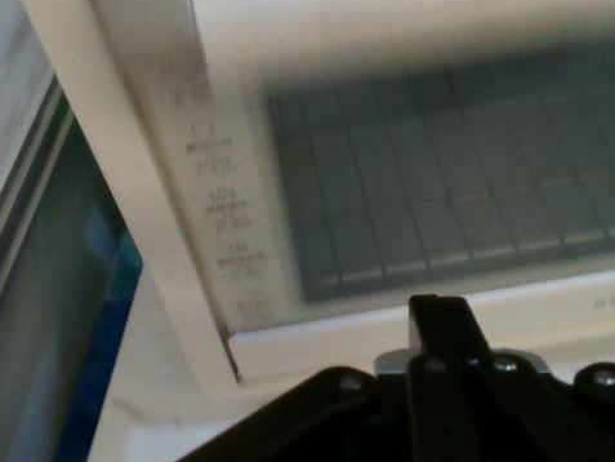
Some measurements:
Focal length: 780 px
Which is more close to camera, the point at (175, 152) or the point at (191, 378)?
The point at (175, 152) sits closer.

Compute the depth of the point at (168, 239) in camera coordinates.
About 11.9 in.

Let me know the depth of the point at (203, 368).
I'd say 14.9 in.

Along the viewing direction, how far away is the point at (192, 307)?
It's about 13.3 in away.

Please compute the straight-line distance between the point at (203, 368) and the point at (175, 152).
Best guess: 5.4 in.

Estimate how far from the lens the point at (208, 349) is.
14.4 in or so.

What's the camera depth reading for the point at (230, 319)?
Depth: 14.2 in.

